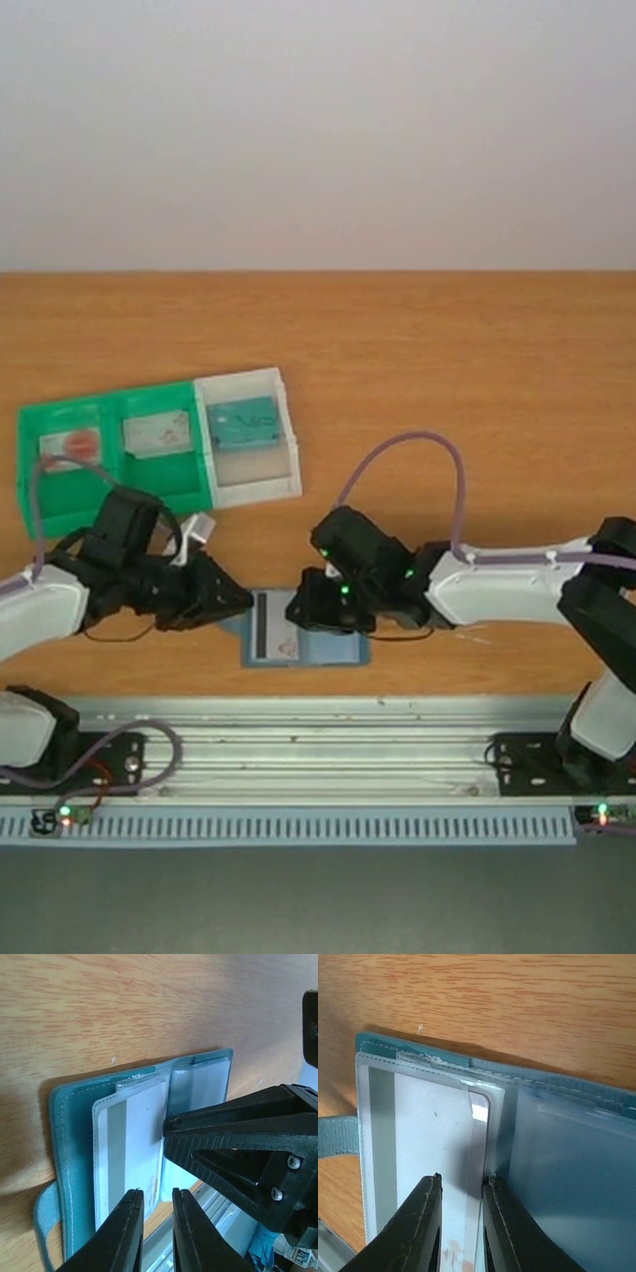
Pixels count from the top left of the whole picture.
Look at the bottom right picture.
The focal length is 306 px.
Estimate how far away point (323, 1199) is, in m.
0.194
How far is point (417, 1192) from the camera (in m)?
0.080
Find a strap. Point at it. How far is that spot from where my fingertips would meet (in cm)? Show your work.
Where the fingertips would meet: at (462, 1191), depth: about 9.5 cm
Strap: at (331, 1133), depth: about 12.1 cm
Forward = object depth - fingertip depth = 12.1 - 9.5 = 2.6 cm
Right of the fingertips: about -5.2 cm
Down from the fingertips: about -1.4 cm
Straight-line distance = sqrt(forward^2 + right^2 + down^2) = sqrt(2.6^2 + (-5.2)^2 + (-1.4)^2) = 6.0 cm
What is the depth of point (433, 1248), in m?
0.083
